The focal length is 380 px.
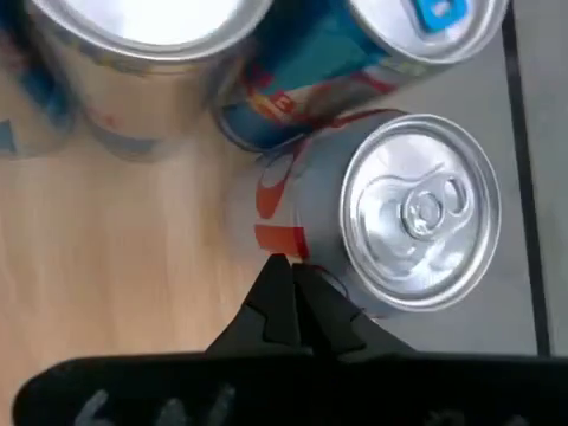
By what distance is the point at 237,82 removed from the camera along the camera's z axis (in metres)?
0.154

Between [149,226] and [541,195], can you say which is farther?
[541,195]

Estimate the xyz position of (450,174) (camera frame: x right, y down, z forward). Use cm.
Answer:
(4.9, -1.1, 11.6)

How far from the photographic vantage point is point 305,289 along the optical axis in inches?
3.39

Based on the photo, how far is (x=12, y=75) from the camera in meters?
0.101

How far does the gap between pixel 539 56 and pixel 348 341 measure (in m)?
1.816

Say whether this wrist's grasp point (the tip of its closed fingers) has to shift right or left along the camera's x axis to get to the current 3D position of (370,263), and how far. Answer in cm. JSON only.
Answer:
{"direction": "right", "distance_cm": 2.1}

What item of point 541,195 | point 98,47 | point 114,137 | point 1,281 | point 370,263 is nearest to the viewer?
point 98,47

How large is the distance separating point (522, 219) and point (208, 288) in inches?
57.85

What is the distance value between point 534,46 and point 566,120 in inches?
11.90

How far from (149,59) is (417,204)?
7.9 centimetres

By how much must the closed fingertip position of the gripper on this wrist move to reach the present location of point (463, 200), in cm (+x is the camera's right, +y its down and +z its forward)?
(4.9, -2.3, 0.5)

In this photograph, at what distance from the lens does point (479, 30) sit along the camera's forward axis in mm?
98

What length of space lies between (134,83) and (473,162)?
9.9 centimetres

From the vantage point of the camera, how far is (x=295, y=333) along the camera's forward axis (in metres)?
0.066

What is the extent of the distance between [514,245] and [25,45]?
1542 mm

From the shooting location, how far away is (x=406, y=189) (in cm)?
11.1

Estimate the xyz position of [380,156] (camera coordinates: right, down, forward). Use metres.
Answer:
(0.027, -0.016, 0.110)

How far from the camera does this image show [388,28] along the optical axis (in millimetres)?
87

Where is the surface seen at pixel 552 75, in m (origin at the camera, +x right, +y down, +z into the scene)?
(1.007, -0.520, 1.508)

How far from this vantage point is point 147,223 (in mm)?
196

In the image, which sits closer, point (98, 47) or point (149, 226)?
point (98, 47)

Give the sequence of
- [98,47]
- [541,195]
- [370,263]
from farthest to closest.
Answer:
[541,195], [370,263], [98,47]

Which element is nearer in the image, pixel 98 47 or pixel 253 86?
pixel 98 47

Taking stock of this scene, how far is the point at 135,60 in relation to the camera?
68 millimetres

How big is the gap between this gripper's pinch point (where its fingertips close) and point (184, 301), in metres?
0.114

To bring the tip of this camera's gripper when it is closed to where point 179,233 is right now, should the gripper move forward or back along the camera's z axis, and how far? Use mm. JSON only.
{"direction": "forward", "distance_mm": 92}
